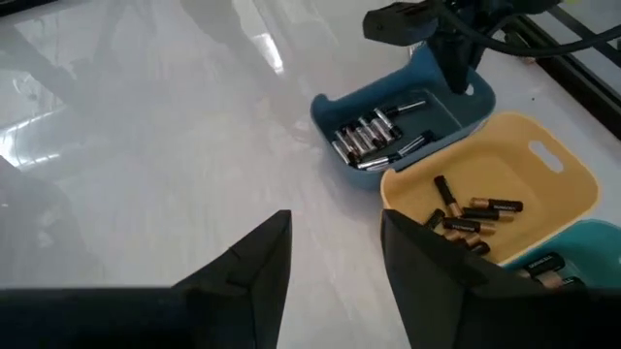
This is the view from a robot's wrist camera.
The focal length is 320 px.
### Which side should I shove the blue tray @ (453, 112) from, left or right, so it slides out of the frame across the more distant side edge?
right

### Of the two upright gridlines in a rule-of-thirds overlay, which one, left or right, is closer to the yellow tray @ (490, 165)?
right

